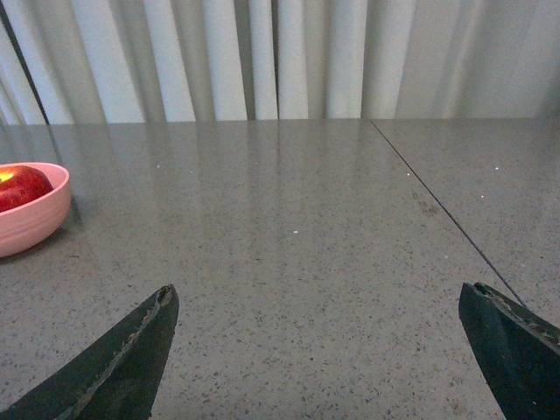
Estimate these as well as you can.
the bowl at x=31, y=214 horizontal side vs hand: left
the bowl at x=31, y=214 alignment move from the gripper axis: left 22.2 cm; down 7.9 cm
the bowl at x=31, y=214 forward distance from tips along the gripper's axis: 17.9 cm
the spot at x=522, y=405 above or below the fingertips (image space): below
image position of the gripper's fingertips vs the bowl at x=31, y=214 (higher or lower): lower
